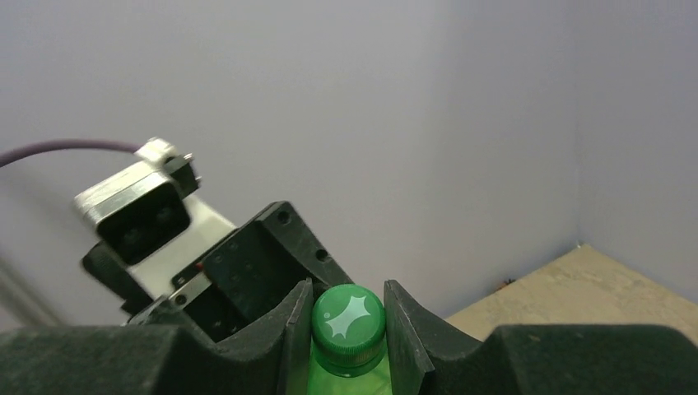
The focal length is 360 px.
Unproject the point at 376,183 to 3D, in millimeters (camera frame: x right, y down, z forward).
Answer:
(40, -34, 675)

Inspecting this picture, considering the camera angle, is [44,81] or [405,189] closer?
[44,81]

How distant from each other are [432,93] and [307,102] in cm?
22.8

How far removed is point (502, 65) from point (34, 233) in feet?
2.746

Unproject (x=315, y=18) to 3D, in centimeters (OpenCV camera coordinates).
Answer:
(-6.1, -28.4, 55.2)

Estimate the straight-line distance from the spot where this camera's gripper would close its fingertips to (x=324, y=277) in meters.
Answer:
0.065

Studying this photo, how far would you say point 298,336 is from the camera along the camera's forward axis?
81mm

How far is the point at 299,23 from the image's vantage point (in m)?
0.548

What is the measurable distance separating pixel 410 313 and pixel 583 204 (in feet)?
2.912

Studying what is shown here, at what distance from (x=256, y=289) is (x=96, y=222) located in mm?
89

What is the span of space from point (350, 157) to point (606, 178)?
0.541m

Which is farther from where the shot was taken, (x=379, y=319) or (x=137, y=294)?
(x=137, y=294)

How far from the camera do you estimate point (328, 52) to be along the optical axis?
1.882 feet

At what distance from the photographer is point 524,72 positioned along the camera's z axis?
68.1 cm

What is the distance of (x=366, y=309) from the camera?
0.129 m

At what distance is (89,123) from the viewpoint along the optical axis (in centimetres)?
51.5

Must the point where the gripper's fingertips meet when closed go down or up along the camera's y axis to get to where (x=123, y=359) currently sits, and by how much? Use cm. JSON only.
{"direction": "up", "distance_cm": 2.2}

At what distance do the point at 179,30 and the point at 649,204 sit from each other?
2.840ft

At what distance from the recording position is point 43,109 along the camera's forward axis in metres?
0.494

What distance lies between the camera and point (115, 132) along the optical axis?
1.734 ft

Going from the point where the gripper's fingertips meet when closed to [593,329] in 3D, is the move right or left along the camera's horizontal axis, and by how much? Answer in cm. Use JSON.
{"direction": "right", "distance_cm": 2.5}

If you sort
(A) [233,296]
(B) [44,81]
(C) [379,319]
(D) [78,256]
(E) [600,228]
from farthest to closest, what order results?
(E) [600,228]
(D) [78,256]
(B) [44,81]
(A) [233,296]
(C) [379,319]

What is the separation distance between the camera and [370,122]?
24.90 inches

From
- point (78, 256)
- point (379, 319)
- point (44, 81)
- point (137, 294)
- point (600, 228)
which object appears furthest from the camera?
point (600, 228)

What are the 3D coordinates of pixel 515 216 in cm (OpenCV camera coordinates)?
(35.8, 3.3, 79.5)

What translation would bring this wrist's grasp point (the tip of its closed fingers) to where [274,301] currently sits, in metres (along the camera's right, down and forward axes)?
(-0.047, 0.025, 0.072)

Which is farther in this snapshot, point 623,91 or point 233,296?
point 623,91
